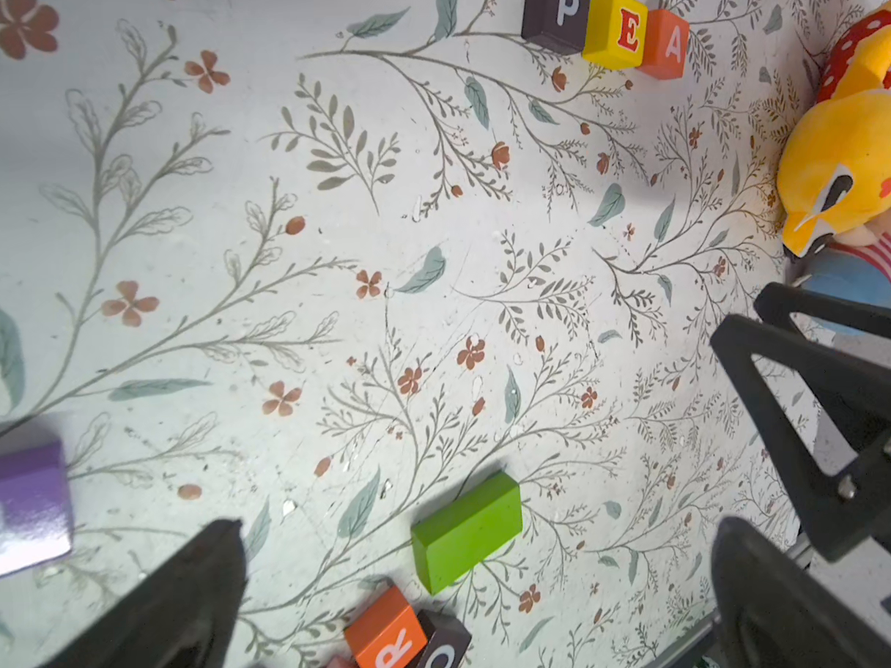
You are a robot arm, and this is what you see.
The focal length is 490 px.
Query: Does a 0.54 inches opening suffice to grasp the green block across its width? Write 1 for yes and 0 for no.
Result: 0
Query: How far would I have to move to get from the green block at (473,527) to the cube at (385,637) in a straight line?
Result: distance from the green block at (473,527) to the cube at (385,637) is roughly 2.3 inches
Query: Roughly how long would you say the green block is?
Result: The longest side of the green block is approximately 2.5 inches.
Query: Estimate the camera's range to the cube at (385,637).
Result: In camera coordinates, the cube at (385,637) has a depth of 8.9 inches.
